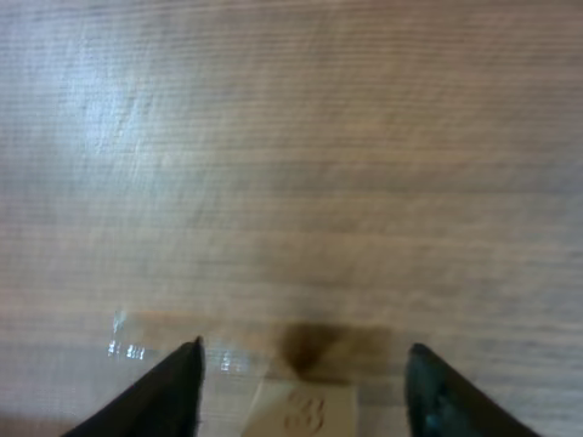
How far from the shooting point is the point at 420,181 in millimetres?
111

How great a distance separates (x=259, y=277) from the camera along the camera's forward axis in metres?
0.121

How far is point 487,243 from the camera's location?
111mm

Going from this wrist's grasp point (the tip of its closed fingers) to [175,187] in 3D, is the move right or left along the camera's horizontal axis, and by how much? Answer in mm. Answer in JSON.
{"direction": "left", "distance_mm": 38}

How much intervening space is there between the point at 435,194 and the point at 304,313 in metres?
0.053

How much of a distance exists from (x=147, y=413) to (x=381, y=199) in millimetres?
79

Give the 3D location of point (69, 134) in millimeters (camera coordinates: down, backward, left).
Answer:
(-26, -123, 68)

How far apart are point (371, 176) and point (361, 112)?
0.060 ft

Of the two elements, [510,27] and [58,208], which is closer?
[510,27]

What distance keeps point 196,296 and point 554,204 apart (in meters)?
0.109

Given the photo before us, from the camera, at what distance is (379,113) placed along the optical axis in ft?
0.361

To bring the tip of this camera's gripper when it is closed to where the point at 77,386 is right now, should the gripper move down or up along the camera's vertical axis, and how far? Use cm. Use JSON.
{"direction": "down", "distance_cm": 2.3}

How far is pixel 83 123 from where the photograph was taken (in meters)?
0.122

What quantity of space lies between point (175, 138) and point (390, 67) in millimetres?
65

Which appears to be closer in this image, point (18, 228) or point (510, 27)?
point (510, 27)

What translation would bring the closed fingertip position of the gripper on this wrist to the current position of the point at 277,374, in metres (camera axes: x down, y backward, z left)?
(0.015, -0.031, 0.007)

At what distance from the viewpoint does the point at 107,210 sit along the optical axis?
0.125 metres

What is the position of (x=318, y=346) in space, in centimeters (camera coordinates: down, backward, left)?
(4.0, -12.2, -0.9)

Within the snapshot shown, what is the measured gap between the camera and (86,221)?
4.99 inches

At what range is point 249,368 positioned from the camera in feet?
0.415

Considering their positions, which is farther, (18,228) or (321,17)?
(18,228)

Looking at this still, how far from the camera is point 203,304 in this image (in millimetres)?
125

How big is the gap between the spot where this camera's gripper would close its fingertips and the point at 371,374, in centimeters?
3.7

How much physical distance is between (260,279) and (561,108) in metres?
0.098

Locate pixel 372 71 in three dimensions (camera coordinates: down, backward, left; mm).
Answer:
(-41, -108, -23)
